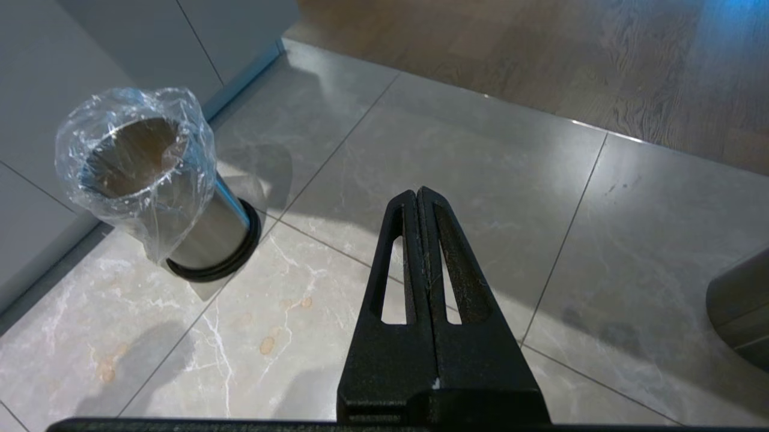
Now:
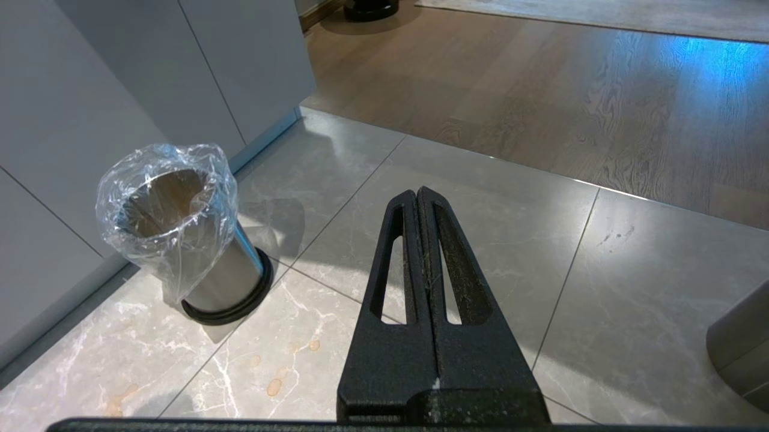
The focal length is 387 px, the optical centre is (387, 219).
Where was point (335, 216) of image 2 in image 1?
[324, 164]
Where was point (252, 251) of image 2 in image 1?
[236, 205]
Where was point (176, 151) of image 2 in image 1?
[142, 96]
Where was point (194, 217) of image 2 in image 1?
[167, 174]
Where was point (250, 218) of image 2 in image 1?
[233, 166]
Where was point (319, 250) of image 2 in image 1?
[309, 201]
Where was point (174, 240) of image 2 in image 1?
[147, 200]
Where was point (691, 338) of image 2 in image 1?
[691, 293]
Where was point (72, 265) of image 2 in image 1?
[42, 223]
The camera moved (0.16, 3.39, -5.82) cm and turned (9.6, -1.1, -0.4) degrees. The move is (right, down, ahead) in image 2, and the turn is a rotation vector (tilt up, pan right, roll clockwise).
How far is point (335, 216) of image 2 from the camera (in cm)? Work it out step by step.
In image 1: (324, 164)
Lens distortion: small
With the camera's turn undone = (324, 164) rotated by (-9.6, 1.1, 0.4) degrees = (332, 229)
Parallax in y = 229 - 216 = 13 px
Pixels from centre = 229 - 219 = 10 px
Depth = (focal length × move down - pixels from centre × move ahead) / parallax = (387 × 3.39 - 10 × (-5.82)) / 13 = (1311.93 - (-58.2)) / 13 = 1370.13 / 13 = 105.4 cm
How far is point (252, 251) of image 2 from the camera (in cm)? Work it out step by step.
In image 1: (236, 205)
Lens distortion: small
With the camera's turn undone = (236, 205) rotated by (-9.6, 1.1, 0.4) degrees = (243, 269)
Parallax in y = 269 - 251 = 18 px
Pixels from centre = 269 - 219 = 50 px
Depth = (focal length × move down - pixels from centre × move ahead) / parallax = (387 × 3.39 - 50 × (-5.82)) / 18 = (1311.93 - (-291)) / 18 = 1602.93 / 18 = 89.1 cm
